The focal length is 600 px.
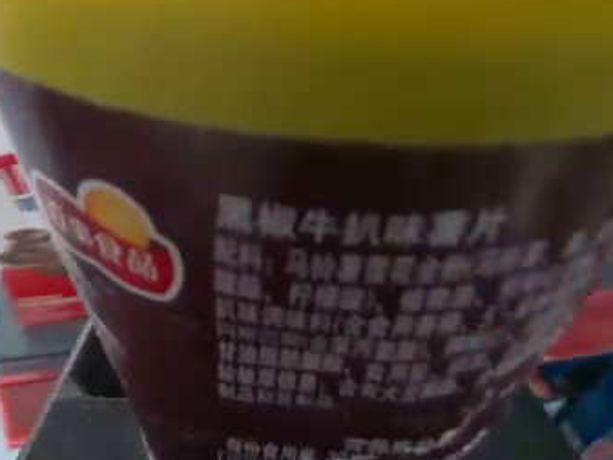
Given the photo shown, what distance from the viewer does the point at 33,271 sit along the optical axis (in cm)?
28.4

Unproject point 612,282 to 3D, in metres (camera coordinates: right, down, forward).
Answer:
(0.195, 0.034, 0.417)

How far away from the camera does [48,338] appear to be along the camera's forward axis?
0.303 m

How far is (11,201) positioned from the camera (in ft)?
0.816

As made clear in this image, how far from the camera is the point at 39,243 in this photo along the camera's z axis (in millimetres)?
271

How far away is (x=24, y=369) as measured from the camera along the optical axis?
0.296 meters

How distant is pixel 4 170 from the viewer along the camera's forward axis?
9.38 inches

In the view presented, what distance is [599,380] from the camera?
0.560 metres

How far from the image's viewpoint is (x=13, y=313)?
308mm

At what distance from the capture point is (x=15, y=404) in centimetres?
30.2
